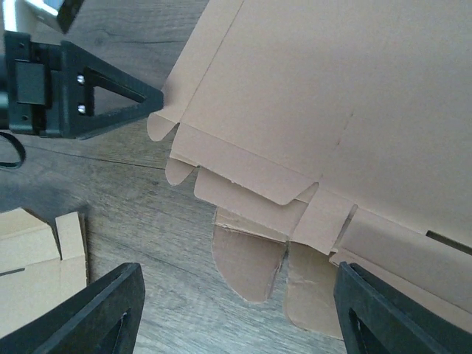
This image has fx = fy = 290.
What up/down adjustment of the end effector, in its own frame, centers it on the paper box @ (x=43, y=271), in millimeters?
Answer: Go 124mm down.
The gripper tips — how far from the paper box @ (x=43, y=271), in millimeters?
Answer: 259mm, roughly.
